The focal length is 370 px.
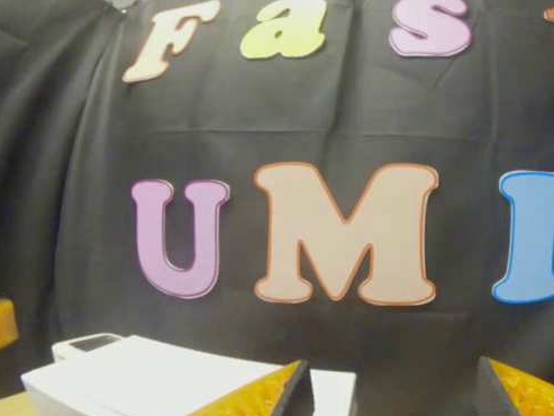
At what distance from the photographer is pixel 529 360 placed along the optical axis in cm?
56.5

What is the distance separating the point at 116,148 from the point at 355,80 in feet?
2.055

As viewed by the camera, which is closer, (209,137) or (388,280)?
(388,280)

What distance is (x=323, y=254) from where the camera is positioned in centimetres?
71.3

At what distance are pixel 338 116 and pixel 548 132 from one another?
0.465 meters

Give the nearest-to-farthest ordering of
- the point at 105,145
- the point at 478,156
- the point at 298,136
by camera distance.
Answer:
the point at 478,156 < the point at 298,136 < the point at 105,145

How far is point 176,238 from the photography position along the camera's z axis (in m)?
0.813

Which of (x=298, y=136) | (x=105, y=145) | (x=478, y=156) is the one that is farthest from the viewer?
(x=105, y=145)

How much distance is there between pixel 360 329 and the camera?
2.226 ft

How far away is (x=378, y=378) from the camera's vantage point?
659mm

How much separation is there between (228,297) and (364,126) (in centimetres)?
50.7

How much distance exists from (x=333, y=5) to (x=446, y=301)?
83.7cm

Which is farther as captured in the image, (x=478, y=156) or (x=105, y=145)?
(x=105, y=145)

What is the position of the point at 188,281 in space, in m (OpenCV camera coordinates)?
(-0.212, 0.185, 0.801)

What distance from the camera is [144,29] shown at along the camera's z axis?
3.076 ft

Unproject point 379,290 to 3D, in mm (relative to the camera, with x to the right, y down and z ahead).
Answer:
(196, 187, 674)

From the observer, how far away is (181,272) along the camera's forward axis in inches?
31.76

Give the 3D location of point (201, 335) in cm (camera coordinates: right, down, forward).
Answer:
(-19.4, 32.7, 78.9)

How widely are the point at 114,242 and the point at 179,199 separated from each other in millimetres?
221

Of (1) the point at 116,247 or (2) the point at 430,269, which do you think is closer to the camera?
(2) the point at 430,269

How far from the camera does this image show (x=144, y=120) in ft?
2.833

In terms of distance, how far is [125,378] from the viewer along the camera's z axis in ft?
1.450

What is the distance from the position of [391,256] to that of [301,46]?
58.5cm
